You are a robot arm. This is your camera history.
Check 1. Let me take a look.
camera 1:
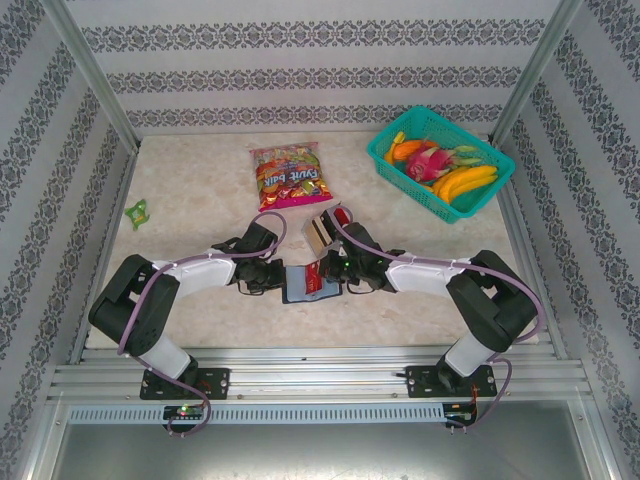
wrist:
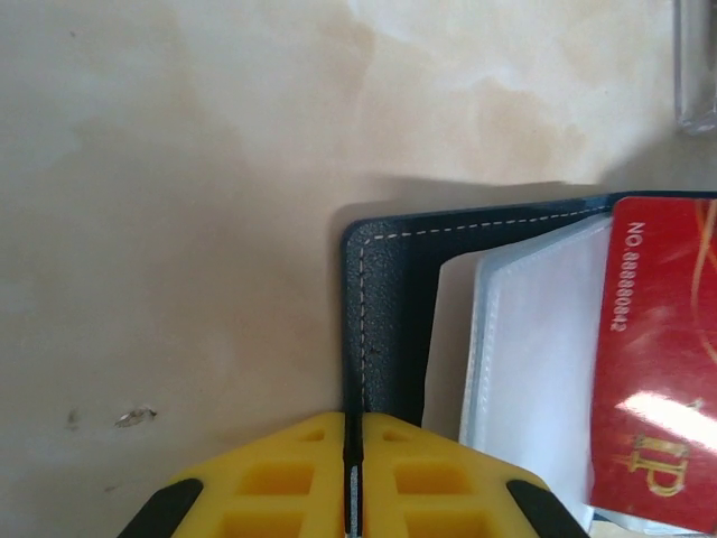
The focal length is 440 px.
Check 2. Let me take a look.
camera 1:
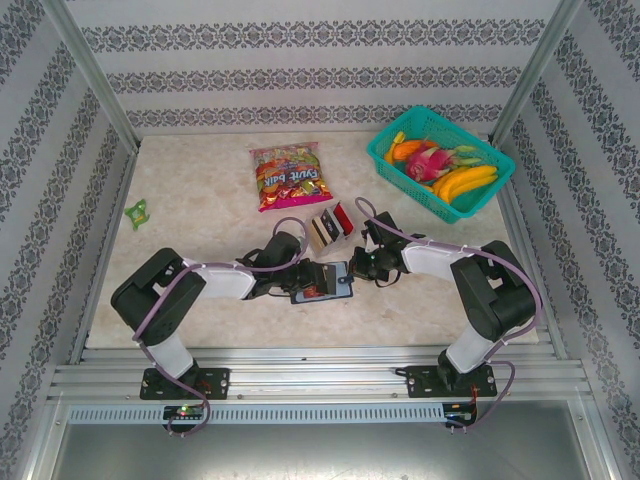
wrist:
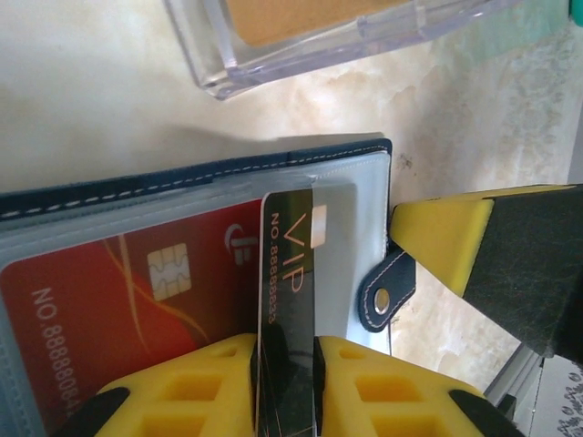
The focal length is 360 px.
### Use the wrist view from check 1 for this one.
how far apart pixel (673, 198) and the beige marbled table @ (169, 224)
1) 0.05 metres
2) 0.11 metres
2)

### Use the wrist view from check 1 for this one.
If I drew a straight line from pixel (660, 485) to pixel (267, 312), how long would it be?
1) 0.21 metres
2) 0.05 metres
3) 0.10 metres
3)

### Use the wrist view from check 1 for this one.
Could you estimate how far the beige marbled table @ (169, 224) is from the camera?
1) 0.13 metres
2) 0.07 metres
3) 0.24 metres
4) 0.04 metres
2)

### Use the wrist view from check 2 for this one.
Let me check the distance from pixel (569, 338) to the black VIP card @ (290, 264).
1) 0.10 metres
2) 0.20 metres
1)

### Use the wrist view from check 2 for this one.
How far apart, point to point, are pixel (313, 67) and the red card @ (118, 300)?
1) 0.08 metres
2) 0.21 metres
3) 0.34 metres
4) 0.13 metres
1)

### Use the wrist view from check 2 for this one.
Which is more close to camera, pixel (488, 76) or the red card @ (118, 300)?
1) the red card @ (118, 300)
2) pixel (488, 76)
1)

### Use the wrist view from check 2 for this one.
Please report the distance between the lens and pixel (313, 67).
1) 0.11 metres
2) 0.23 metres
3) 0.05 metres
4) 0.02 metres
1)

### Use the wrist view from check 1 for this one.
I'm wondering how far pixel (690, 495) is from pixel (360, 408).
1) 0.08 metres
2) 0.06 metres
1)

